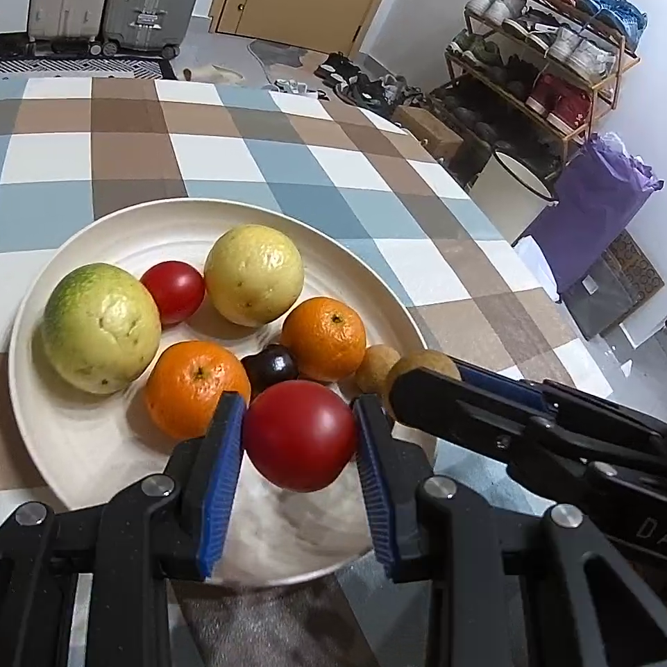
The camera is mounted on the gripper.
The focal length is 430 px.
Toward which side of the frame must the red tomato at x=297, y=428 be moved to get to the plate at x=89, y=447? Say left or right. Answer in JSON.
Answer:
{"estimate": "left"}
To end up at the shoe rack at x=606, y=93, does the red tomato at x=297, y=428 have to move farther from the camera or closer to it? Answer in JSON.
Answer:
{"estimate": "farther"}
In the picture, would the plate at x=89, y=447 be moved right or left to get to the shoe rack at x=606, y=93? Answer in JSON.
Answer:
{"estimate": "right"}
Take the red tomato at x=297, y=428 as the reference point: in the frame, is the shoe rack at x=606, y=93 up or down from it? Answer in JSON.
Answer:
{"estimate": "up"}
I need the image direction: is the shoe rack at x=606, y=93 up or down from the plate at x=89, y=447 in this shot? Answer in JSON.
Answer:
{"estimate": "up"}
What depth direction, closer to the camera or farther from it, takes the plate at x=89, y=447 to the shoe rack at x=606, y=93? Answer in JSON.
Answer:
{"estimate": "farther"}
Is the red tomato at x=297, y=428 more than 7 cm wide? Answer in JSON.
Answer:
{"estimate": false}
